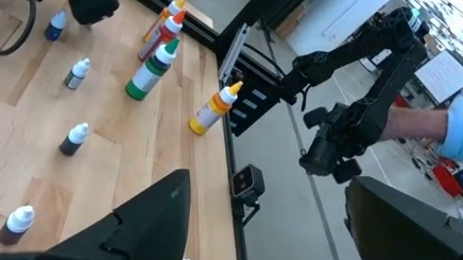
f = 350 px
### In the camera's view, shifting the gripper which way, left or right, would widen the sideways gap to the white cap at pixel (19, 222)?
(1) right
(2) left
(1) right

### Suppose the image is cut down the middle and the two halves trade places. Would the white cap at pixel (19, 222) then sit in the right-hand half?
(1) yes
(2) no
(1) yes

